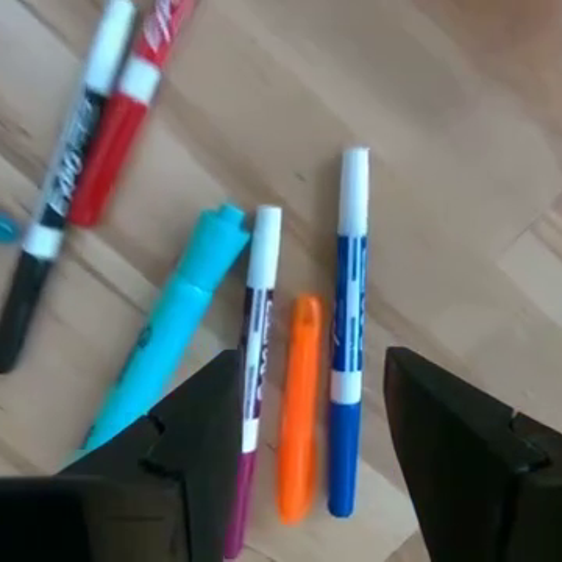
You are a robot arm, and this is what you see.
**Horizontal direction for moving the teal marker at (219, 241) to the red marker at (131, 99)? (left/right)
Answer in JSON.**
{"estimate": "left"}

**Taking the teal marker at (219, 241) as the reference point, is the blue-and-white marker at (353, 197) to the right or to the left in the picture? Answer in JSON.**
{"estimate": "right"}

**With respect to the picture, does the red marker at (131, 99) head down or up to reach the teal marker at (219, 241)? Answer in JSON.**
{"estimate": "down"}

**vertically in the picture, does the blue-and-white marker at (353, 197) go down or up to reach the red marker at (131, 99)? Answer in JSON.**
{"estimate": "up"}

